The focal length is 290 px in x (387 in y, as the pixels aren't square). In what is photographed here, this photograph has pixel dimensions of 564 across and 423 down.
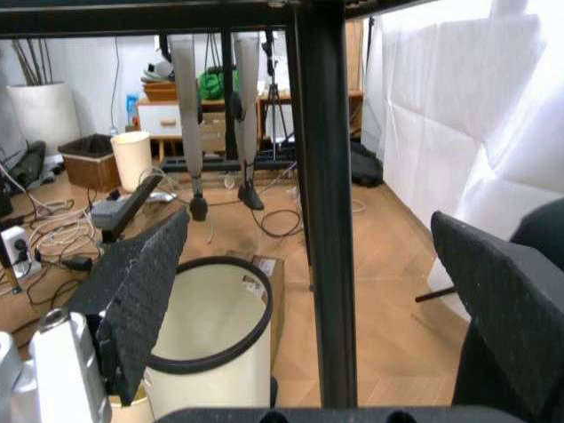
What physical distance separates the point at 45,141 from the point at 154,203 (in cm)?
122.0

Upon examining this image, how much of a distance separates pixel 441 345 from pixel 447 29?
92.8 cm

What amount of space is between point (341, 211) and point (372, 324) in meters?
0.83

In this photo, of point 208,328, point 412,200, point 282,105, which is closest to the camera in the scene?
point 208,328

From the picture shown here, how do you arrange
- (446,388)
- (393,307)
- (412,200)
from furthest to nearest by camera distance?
(412,200)
(393,307)
(446,388)

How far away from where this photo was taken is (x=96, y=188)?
1996mm

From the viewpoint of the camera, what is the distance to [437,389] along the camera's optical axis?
2.700ft

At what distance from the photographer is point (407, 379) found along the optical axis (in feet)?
2.79

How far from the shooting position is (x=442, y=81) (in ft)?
3.97

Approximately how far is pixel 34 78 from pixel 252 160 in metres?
1.97

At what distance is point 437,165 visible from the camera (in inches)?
50.23

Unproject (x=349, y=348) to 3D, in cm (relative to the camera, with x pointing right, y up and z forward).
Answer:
(7.8, -11.9, 33.1)

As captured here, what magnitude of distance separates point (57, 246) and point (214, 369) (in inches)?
60.05

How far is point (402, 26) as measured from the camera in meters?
1.51

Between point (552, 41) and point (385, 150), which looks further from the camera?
point (385, 150)

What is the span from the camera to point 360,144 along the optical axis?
2.27m

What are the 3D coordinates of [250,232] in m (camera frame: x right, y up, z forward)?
(-0.175, -0.083, 1.557)

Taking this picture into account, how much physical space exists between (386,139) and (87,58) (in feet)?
8.37

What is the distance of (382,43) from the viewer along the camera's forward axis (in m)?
1.77

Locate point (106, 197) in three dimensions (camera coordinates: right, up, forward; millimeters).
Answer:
(-1201, 72, 1918)

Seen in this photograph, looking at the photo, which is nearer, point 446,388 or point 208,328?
point 208,328

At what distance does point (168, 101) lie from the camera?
2.24 m
